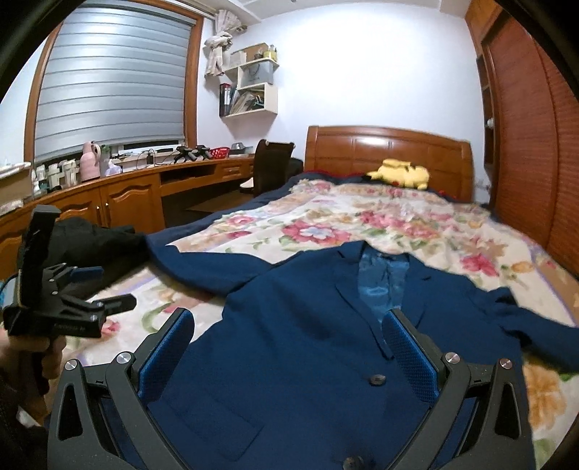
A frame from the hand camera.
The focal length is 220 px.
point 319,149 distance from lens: 1.70m
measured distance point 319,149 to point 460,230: 1.33m
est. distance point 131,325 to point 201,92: 2.02m
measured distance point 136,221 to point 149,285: 0.85m
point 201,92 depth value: 1.54m
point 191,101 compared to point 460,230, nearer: point 460,230
